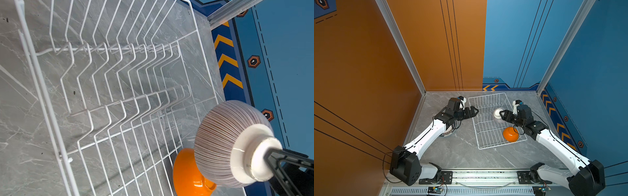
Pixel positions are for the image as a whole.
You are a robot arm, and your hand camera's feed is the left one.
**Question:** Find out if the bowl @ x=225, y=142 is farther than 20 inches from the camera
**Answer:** no

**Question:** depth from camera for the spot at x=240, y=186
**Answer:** 8.7 inches

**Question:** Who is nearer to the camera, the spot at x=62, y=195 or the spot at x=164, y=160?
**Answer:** the spot at x=62, y=195

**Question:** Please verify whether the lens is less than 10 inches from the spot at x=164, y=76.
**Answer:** no

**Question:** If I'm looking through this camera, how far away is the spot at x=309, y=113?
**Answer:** 23.0 inches

